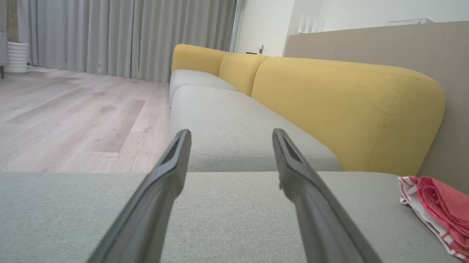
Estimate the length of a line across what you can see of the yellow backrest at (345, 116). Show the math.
Actual size ≈ 42.0 cm
Edge pixels: (341, 164), (351, 62)
Apparent size = √((351 - 341)² + (164 - 62)²) = 102 px
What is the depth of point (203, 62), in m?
2.72
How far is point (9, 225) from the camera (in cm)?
22.0
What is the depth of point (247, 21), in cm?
288.8
